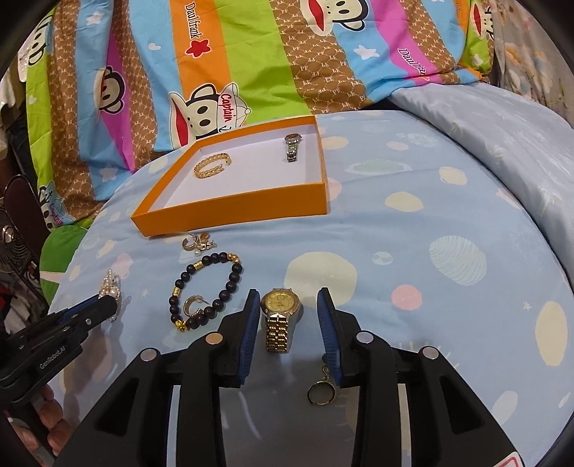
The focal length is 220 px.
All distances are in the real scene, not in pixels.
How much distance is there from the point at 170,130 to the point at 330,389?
2.036 feet

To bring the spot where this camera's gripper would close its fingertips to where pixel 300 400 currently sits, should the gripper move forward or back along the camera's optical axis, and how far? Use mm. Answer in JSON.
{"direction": "back", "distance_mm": 33}

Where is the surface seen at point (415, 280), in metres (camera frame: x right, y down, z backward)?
(0.083, 0.025, -0.127)

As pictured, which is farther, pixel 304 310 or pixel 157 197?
pixel 157 197

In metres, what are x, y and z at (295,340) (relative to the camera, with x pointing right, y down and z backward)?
(0.004, 0.057, -0.121)

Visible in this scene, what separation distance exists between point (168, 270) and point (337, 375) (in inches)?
6.87

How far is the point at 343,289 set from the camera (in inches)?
5.36

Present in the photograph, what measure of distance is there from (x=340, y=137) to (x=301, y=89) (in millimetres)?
244

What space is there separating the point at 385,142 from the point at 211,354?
0.30m

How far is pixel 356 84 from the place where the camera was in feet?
1.20

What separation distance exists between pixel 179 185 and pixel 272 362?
0.28 metres

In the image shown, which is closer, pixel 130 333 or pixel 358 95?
pixel 130 333

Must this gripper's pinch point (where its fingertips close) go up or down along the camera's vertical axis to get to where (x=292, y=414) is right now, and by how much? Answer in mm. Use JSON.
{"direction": "down", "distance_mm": 54}

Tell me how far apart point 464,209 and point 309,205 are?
0.477ft

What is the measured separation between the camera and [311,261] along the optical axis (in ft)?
0.51

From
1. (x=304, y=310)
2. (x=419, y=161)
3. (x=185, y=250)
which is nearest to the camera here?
(x=304, y=310)

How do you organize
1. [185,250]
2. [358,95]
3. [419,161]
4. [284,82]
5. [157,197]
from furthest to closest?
1. [284,82]
2. [358,95]
3. [157,197]
4. [419,161]
5. [185,250]

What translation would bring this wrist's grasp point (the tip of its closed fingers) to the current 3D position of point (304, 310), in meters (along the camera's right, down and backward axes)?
(0.009, 0.006, -0.003)

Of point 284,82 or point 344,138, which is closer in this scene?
point 344,138

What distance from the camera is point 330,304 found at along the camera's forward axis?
10.1 cm

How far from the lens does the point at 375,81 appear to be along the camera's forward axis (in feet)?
1.18

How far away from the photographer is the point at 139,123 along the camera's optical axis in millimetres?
490

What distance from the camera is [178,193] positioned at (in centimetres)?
27.4

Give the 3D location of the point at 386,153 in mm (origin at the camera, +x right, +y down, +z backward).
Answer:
(120, -108, -240)

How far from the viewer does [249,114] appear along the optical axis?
465mm

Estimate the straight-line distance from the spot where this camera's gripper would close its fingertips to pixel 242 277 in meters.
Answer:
0.05

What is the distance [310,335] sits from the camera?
121mm
